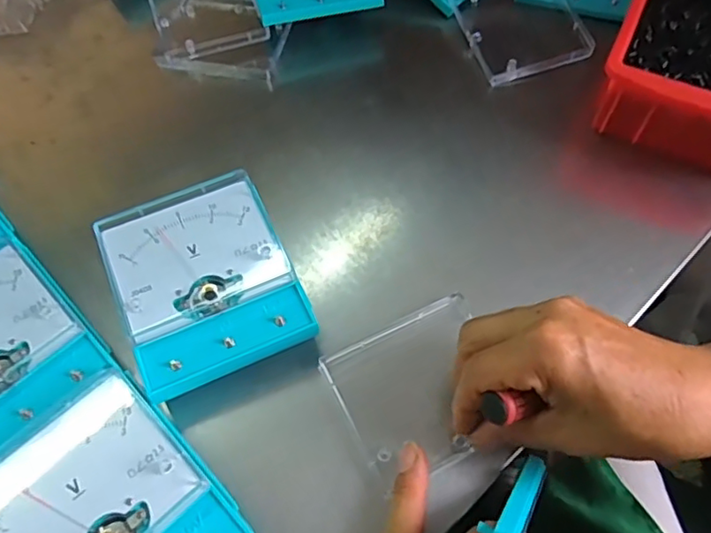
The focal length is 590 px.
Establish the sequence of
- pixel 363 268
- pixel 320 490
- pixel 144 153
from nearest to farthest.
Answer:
pixel 320 490 < pixel 363 268 < pixel 144 153

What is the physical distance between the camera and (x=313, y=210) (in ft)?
1.311

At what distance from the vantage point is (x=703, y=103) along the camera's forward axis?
1.215 feet

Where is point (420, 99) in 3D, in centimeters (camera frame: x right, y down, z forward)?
(5.0, -12.9, 45.6)

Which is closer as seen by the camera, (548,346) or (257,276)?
(548,346)

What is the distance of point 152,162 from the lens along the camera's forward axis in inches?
16.77

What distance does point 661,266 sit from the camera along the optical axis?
0.383m

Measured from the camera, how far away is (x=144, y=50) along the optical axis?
0.480 m

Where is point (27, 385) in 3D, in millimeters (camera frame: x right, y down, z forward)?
(-175, 63, 308)

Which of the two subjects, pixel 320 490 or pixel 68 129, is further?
pixel 68 129

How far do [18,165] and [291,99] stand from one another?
0.678 feet

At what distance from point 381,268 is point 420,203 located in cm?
5.8

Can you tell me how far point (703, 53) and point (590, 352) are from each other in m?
0.300

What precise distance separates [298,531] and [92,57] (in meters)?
0.403

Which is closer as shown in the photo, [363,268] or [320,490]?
[320,490]

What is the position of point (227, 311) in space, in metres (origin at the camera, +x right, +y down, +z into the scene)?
(-0.073, 0.025, 0.330)

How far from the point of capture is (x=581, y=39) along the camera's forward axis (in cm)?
46.3

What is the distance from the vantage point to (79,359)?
0.313 metres

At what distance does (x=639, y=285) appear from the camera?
0.376 metres

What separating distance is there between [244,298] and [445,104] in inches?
8.99

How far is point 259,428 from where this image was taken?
1.071 ft

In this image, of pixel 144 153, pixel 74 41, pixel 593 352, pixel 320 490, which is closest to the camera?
pixel 593 352

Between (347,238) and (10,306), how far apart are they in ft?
0.668
